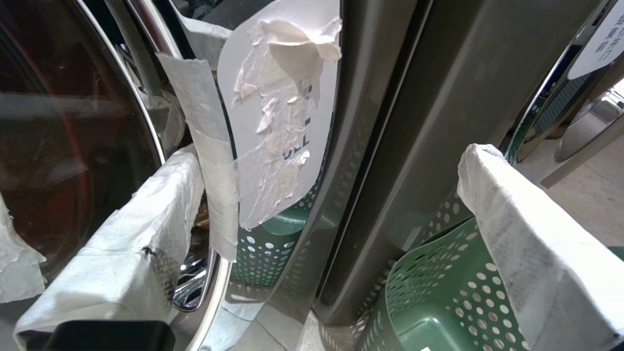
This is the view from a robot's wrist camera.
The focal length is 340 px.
Q1. Along the viewing direction, how far away is the spot at 422,41? Use a full sentence.
A1. The spot at 422,41 lies at roughly 0.204 m from the camera.

Q2. Say which is nearer to the lens: the spot at 434,313 or the spot at 471,19. Use a full sentence.
A2. Of the spot at 471,19 and the spot at 434,313, the one nearer the lens is the spot at 471,19.

Q3. ok so the spot at 483,261 and the spot at 410,108, which one is further away from the camera in this shot
Use a full sentence.
A3. Of the spot at 483,261 and the spot at 410,108, the one farther from the camera is the spot at 483,261.

Q4. What distance separates the spot at 416,318 from the camera? Use a full sentence.
A4. Looking through the camera, the spot at 416,318 is about 0.657 m away.

Q5. Tell me how far into the scene the spot at 453,308 sits, measured from the camera. Use a full sentence.
A5. The distance between the lens and the spot at 453,308 is 0.609 m.

Q6. From the spot at 410,108, how far is the spot at 471,19? Use a full sentence.
A6. Between the spot at 410,108 and the spot at 471,19, the distance is 0.065 m.

